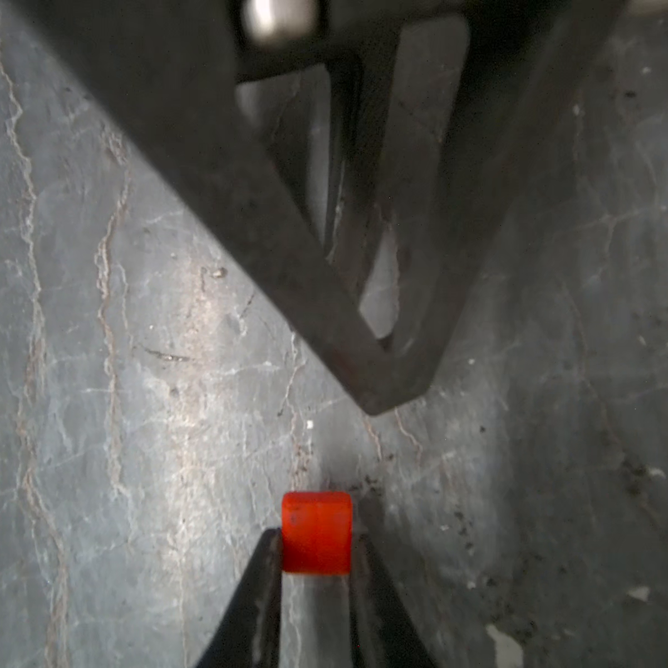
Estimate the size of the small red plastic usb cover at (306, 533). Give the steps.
Physical size ≈ 1.7 cm
Edges: (281, 533), (352, 533)
Size in pixels = 352 - 281 = 71 px
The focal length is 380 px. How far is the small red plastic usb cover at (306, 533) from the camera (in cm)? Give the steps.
Depth = focal length · physical size / size in pixels = 380 · 1.7 / 71 = 9.1 cm
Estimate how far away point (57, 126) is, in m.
0.13
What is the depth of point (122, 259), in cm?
12.2
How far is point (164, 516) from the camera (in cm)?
11.4
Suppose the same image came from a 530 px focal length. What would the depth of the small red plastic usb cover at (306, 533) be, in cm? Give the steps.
Depth = focal length · physical size / size in pixels = 530 · 1.7 / 71 = 12.7 cm
